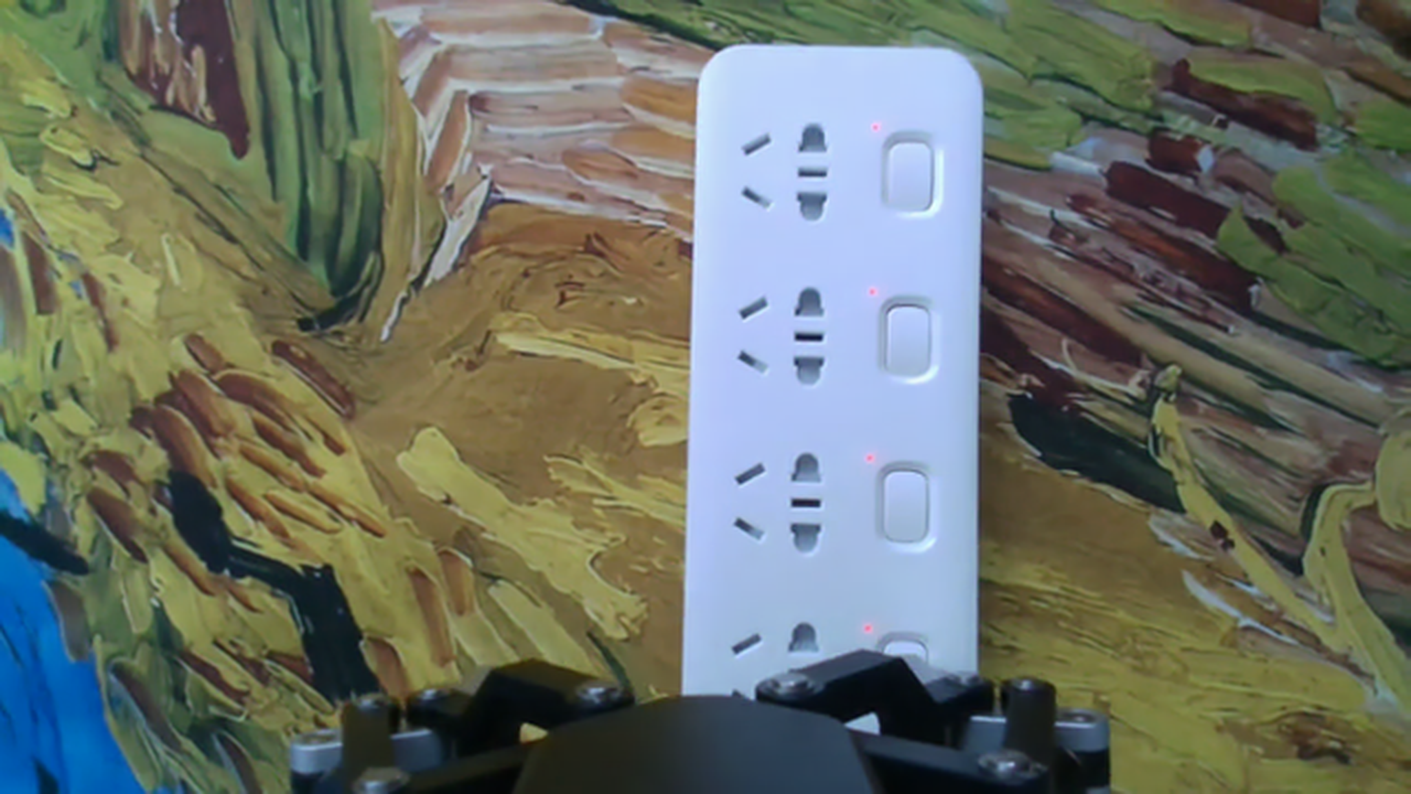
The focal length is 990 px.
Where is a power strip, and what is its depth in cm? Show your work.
Pixel: (841, 129)
Edge pixels: (693, 369), (977, 372)
Size in the image = √((977 - 693)² + (372 - 369)²) = 284 px
Physical size ≈ 7.2 cm
Depth = focal length × physical size / size in the image = 990 × 7.2 / 284 = 25.1 cm
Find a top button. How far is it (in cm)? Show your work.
Pixel: (909, 190)
Edge pixels: (909, 142), (909, 210)
Size in the image = 210 - 142 = 68 px
Physical size ≈ 1.8 cm
Depth = focal length × physical size / size in the image = 990 × 1.8 / 68 = 26.2 cm
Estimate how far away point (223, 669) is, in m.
0.271
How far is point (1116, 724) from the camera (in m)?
0.275
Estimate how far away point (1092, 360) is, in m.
0.280
